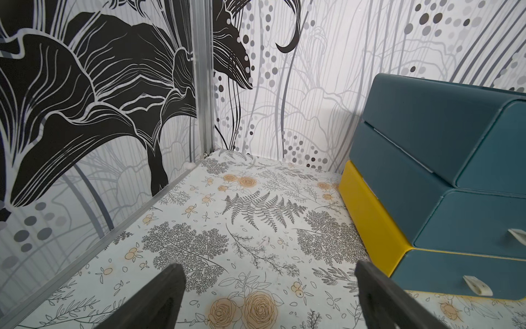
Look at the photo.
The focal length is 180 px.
Where's the drawer at 470,222 relative to the claw, left or right?
Right.
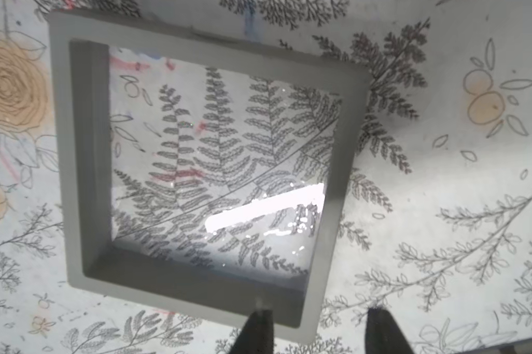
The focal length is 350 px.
Where's the grey brooch box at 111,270 relative to the claw, left or right?
Left.
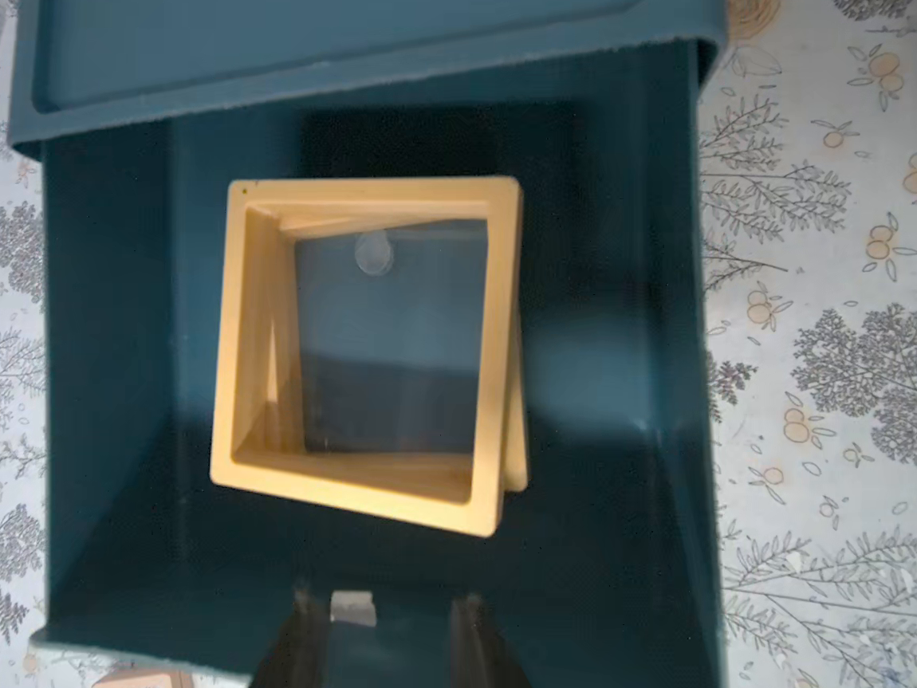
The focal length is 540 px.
Where's the yellow box at 443,492 relative to the claw, left or right?
Right.
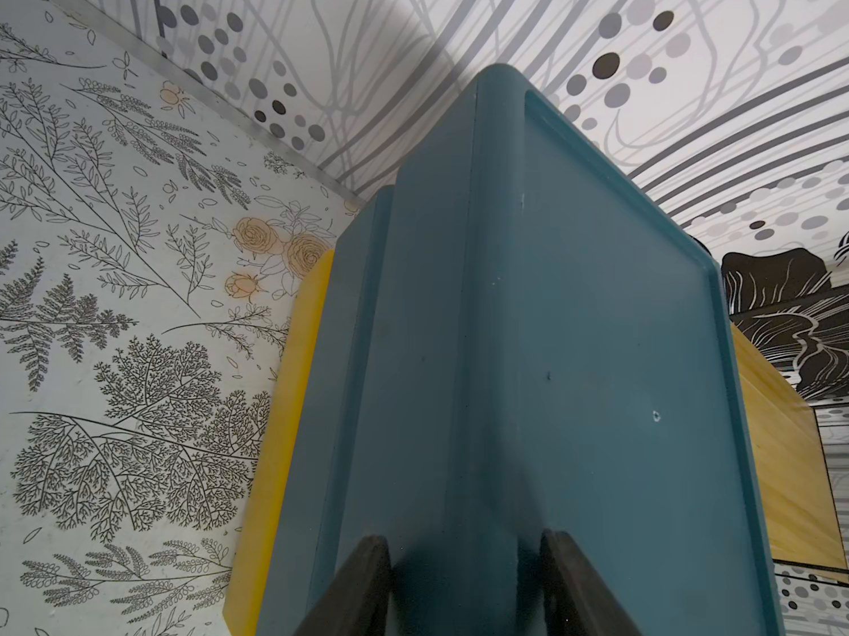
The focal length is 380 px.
Where's the yellow strip at 241,584 relative to the claw, left or right?
Left.
